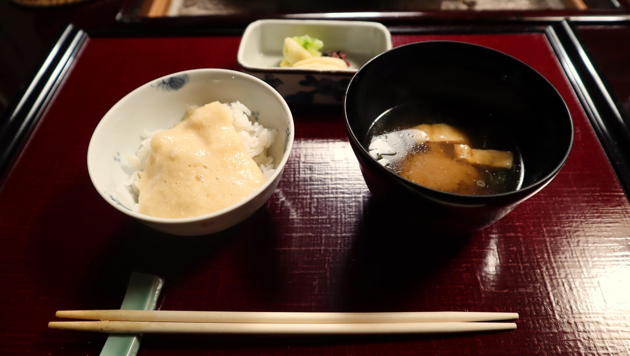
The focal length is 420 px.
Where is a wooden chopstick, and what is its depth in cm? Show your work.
Location: (271, 327)
Edges: (48, 324), (514, 327)
Size in pixels = √((514 − 48)² + (327 − 324)²) = 466 px
Real size ≈ 22.8 cm
Distance from the camera = focal length × real size / size in pixels = 420 × 22.8 / 466 = 20.5 cm
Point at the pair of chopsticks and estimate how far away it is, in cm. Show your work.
Location: (284, 322)
Edges: (51, 322), (514, 319)
Size in pixels = √((514 − 51)² + (322 − 319)²) = 463 px
Real size ≈ 22.9 cm
Distance from the camera = focal length × real size / size in pixels = 420 × 22.9 / 463 = 20.8 cm
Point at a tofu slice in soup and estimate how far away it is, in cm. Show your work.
Location: (484, 156)
Edges: (454, 151), (513, 161)
Size in pixels = √((513 − 454)² + (161 − 151)²) = 60 px
Real size ≈ 3.5 cm
Distance from the camera = focal length × real size / size in pixels = 420 × 3.5 / 60 = 24.5 cm
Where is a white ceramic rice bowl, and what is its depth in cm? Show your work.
Location: (169, 112)
Edges: (87, 163), (290, 112)
Size in pixels = √((290 − 87)² + (163 − 112)²) = 209 px
Real size ≈ 12.8 cm
Distance from the camera = focal length × real size / size in pixels = 420 × 12.8 / 209 = 25.7 cm
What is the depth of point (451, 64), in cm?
25.6
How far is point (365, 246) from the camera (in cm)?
24.1
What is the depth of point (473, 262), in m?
0.235
